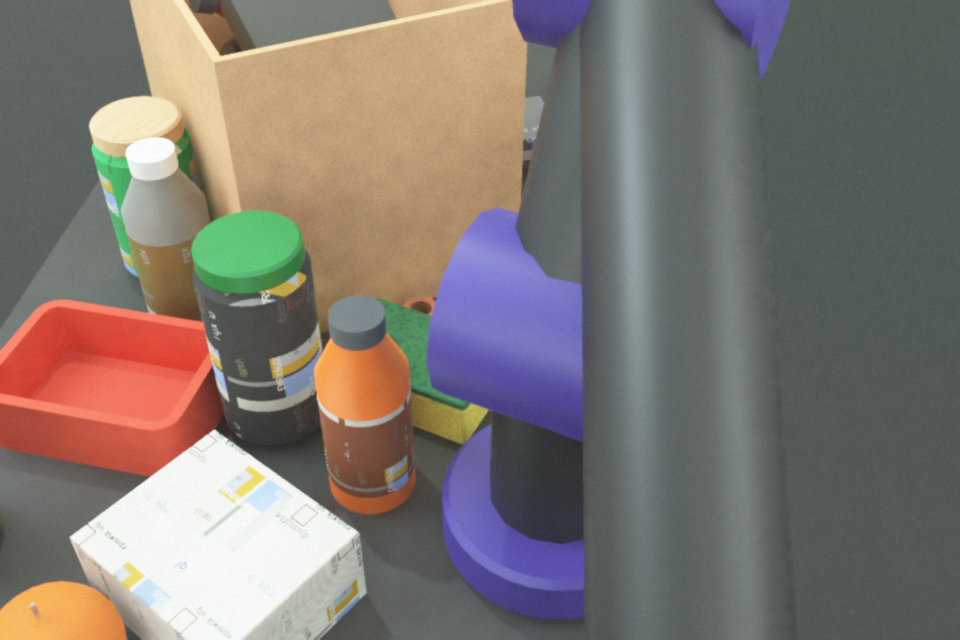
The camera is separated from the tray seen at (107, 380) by 68.2 centimetres.
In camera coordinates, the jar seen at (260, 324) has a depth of 57.0 centimetres.
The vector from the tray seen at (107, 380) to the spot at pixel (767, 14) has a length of 48.2 centimetres.
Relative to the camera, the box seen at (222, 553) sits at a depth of 51.4 centimetres.
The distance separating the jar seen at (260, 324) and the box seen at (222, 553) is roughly 12.9 centimetres.
